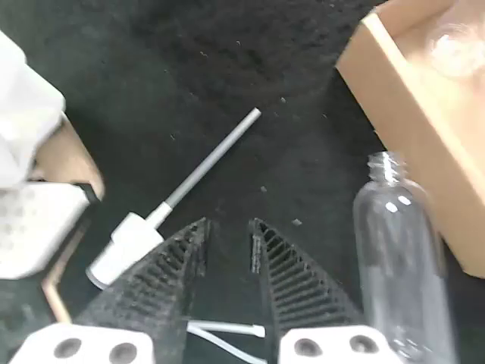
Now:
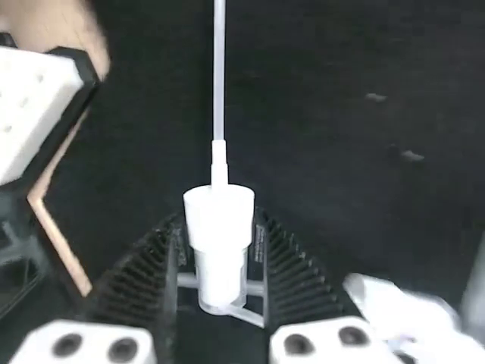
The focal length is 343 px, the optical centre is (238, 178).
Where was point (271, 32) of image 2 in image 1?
[201, 158]
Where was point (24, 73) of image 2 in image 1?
[52, 198]
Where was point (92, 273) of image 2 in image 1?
hidden
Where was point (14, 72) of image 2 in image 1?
[46, 198]
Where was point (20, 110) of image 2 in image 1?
[48, 221]
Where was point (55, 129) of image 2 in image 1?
[68, 233]
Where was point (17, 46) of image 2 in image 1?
[46, 185]
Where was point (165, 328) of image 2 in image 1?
on the gripper
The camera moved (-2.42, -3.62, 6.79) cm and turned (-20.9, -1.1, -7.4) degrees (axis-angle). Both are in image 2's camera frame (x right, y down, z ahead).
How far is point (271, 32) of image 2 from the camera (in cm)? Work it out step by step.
Match in image 1: (201, 158)
Lens distortion: small
Without the rotation = (201, 158) rotated by (20.9, 1.1, 7.4) degrees = (216, 19)
Shift in x = 216 - 271 = -55 px
Pixels from centre = 216 - 238 = -22 px
Depth = (focal length × move right - pixels from centre × move ahead) / shift = (343 × (-2.42) - (-22) × 6.79) / (-55) = (-830.06 - (-149.38)) / (-55) = -680.68 / (-55) = 12.4 cm
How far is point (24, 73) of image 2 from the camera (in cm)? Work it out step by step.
Match in image 1: (52, 198)
Lens distortion: small
Without the rotation = (52, 198) rotated by (20.9, 1.1, 7.4) degrees = (57, 45)
Shift in x = 57 - 24 = 33 px
Pixels from centre = 57 - 238 = -181 px
Depth = (focal length × move right - pixels from centre × move ahead) / shift = (343 × (-2.42) - (-181) × 6.79) / 33 = (-830.06 - (-1228.99)) / 33 = 398.93 / 33 = 12.1 cm
